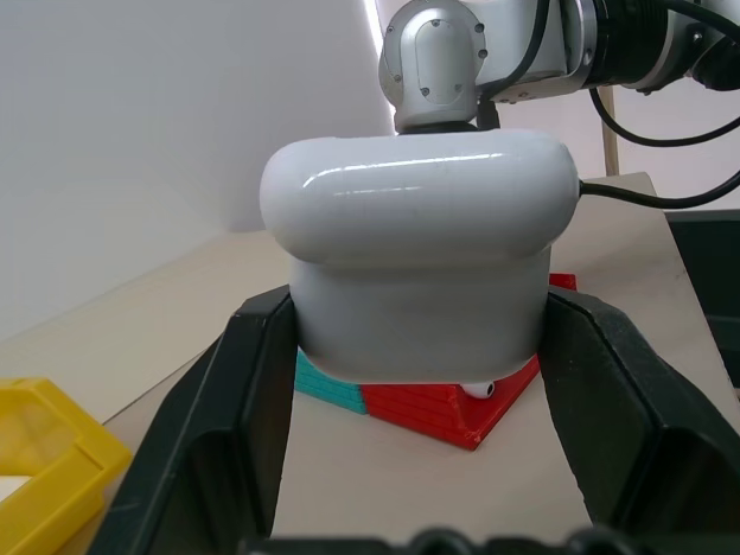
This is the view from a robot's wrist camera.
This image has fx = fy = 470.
- line length the spot at (606,71) to the spot at (688,52) (inches): 2
- range to the spot at (67,440) (inches): 9
- farther from viewpoint the spot at (460,452) vs the spot at (688,52): spot at (688,52)
- Euclidean distance the spot at (374,174) to the spot at (67,440) (inches): 10
- direct distance the spot at (639,465)–the spot at (431,14) (inches): 9
- camera range to the spot at (606,71) (inches): 11
- more distant: the spot at (431,14) or the spot at (374,174): spot at (431,14)
